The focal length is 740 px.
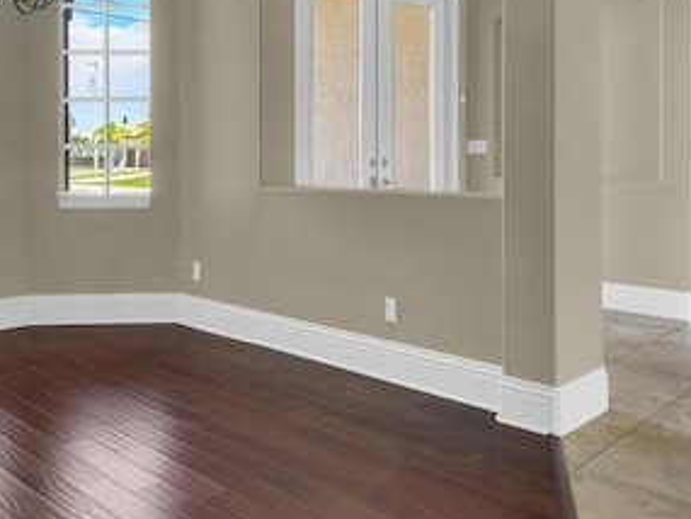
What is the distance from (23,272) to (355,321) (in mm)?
2487

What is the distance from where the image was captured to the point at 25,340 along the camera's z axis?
189 inches

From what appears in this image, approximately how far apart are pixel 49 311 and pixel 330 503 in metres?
3.25

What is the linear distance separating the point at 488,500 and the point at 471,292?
114 centimetres

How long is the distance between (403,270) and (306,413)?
0.88 m

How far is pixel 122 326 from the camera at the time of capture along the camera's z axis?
5161mm

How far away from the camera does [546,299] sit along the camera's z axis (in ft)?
10.2

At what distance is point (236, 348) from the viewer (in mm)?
4639

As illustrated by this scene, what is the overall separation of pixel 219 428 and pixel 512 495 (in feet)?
4.24

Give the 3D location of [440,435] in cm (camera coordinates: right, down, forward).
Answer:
(40, 72, 327)

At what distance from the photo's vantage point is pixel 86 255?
17.0 ft

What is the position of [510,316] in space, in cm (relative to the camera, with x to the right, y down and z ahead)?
(71, 23, 327)

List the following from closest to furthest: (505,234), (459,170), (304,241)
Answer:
(505,234) < (304,241) < (459,170)

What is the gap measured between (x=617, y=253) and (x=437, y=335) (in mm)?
2135

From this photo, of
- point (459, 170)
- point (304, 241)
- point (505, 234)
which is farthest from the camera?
point (459, 170)

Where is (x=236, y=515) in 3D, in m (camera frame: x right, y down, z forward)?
(-0.36, 0.83, 2.58)

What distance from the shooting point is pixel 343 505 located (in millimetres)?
2655

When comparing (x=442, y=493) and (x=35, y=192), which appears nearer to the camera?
(x=442, y=493)

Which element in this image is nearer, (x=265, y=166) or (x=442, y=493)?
(x=442, y=493)

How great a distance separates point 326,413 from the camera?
3.53 meters

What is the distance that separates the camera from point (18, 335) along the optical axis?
4.91 m

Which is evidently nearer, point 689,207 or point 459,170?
point 689,207

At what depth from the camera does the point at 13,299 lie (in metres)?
5.13
